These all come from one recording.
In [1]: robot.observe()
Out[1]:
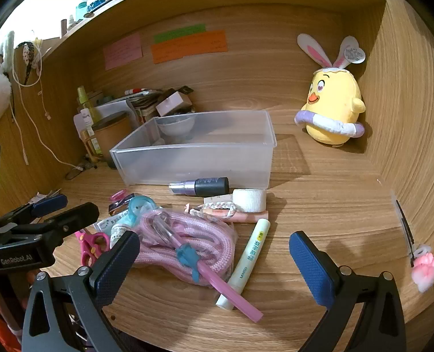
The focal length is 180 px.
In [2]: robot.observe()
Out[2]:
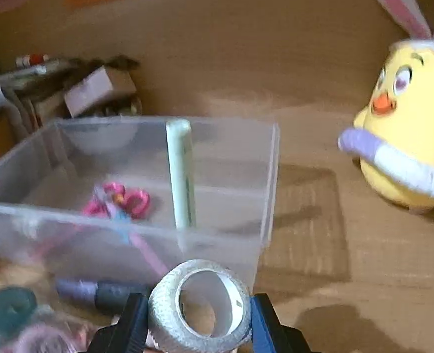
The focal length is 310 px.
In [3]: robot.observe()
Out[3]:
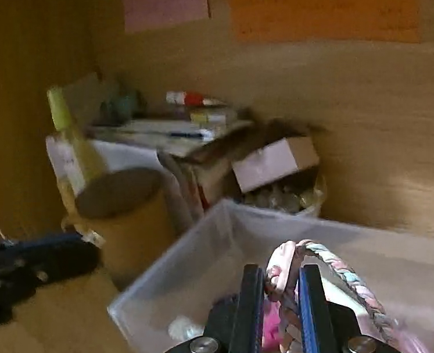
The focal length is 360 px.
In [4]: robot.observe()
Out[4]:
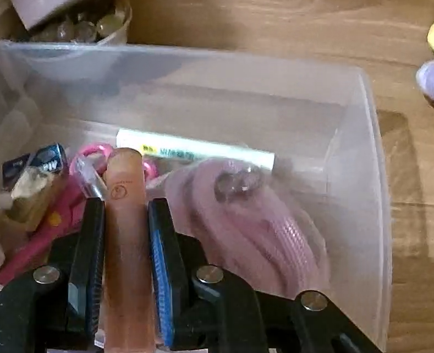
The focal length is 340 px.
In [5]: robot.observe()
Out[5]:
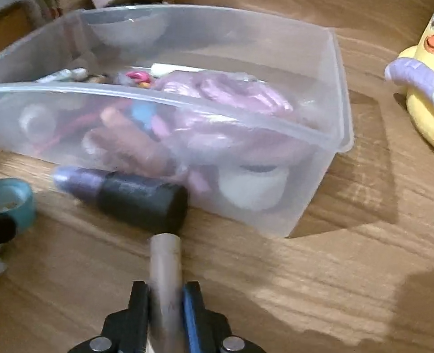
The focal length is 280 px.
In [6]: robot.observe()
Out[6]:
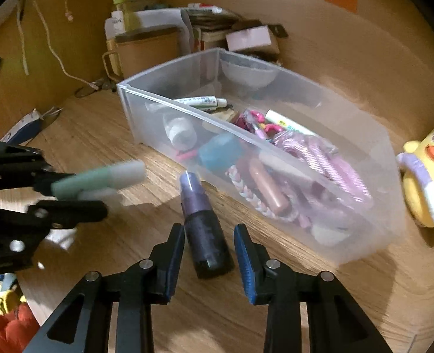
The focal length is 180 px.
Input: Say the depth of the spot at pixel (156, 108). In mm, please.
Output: 128 mm.
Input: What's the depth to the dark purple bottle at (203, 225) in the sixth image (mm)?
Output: 118 mm.
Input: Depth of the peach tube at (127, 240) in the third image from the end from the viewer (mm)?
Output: 109 mm.
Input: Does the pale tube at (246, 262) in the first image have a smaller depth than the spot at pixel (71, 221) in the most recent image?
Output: Nope.
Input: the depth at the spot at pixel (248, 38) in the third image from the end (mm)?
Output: 302 mm.
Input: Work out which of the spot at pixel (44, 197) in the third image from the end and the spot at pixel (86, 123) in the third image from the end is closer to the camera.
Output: The spot at pixel (44, 197) in the third image from the end.
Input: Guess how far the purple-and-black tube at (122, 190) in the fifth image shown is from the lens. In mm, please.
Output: 134 mm.
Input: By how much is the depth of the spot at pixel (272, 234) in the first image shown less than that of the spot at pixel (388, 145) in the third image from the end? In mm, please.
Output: 53 mm.
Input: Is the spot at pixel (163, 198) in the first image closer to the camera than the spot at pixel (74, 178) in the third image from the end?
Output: Nope.
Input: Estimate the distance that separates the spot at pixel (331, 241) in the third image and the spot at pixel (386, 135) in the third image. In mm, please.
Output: 138 mm.
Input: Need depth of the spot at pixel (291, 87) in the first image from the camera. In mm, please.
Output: 388 mm.
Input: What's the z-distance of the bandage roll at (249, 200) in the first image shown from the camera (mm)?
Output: 188 mm.
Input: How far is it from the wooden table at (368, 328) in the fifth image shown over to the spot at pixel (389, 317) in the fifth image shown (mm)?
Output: 16 mm.
